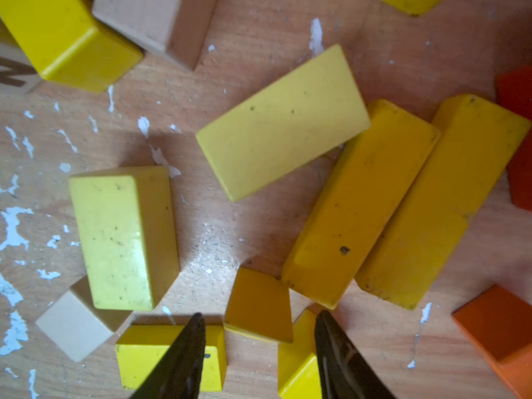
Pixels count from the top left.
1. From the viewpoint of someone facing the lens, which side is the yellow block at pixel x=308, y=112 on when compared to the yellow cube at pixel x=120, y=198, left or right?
left
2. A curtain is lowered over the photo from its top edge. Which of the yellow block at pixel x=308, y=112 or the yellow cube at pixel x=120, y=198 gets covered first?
the yellow block
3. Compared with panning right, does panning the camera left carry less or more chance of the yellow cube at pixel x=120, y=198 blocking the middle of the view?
more
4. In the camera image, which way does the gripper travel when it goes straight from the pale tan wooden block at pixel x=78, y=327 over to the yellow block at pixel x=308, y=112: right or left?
right
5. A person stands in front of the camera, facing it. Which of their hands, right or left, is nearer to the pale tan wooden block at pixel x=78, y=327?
right
